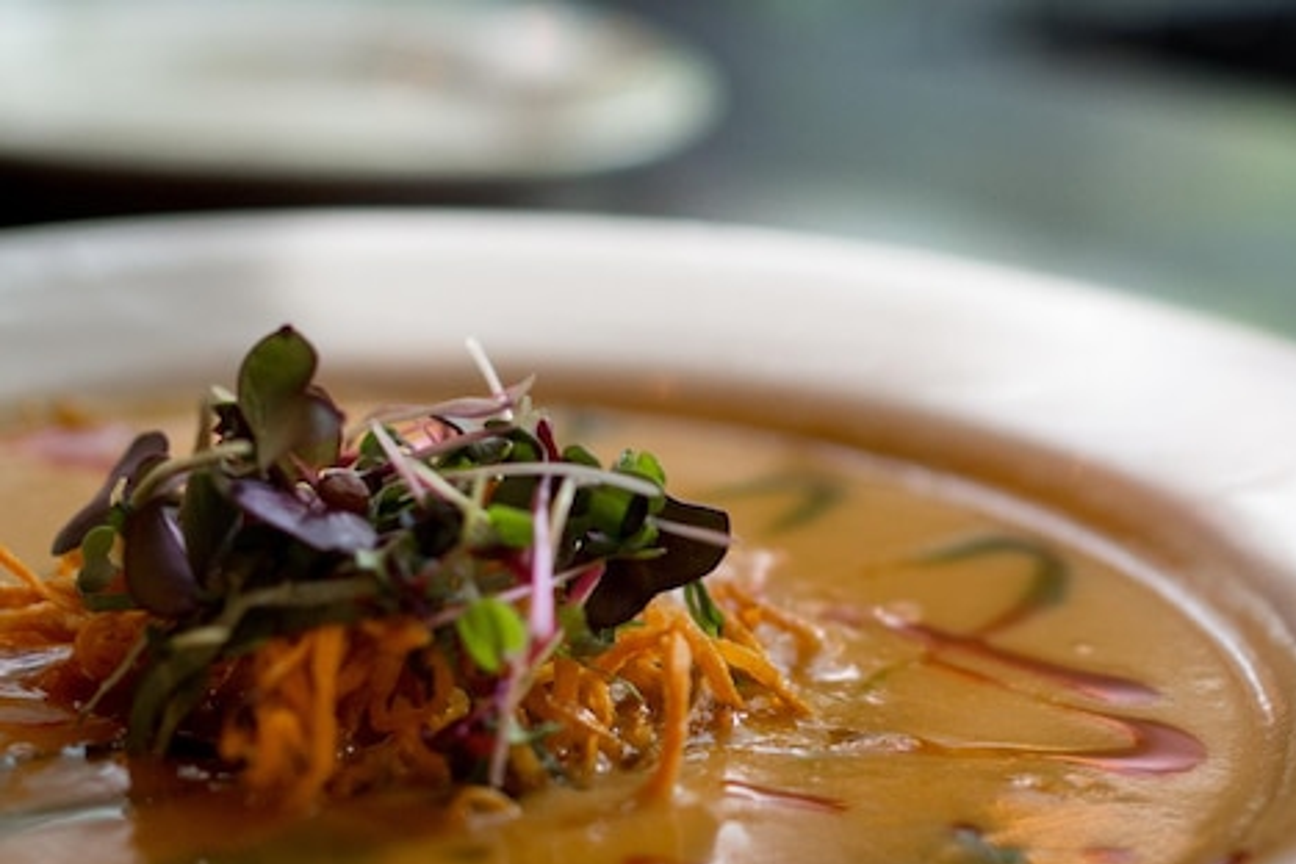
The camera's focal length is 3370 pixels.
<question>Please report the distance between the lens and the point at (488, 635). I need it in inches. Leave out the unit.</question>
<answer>12</answer>
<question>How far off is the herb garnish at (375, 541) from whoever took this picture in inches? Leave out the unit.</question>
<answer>12</answer>
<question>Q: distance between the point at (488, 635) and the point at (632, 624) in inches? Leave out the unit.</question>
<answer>1</answer>
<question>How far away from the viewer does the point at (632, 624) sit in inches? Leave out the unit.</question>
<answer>13</answer>
